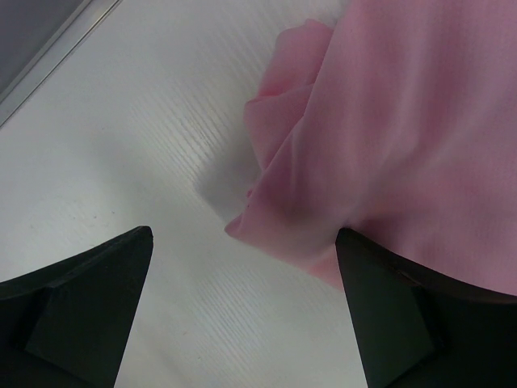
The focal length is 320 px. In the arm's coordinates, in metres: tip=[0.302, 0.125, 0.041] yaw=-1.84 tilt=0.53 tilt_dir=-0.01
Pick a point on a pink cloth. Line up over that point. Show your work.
Pink cloth: pixel (381, 117)
Going straight down, the gripper lands at: (243, 235)
Offset right in the picture: about 0.051 m
Offset up in the picture: about 0.058 m
Picture right, in the arm's axes = (cos(yaw), sin(yaw)) = (cos(-1.84), sin(-1.84)) = (-0.266, -0.964)
Picture up, in the arm's axes = (-sin(yaw), cos(yaw)) = (0.964, -0.266)
Move = offset right * picture right + offset up * picture up = 0.051 * (-0.266, -0.964) + 0.058 * (0.964, -0.266) = (0.042, -0.065) m
New position = tip + move = (0.302, 0.125) + (0.042, -0.065) = (0.344, 0.060) m
Length of the move = sqrt(0.042^2 + (-0.065)^2) = 0.077 m
Lined up before the move (within 0.02 m)? 0.077 >= 0.02, so no
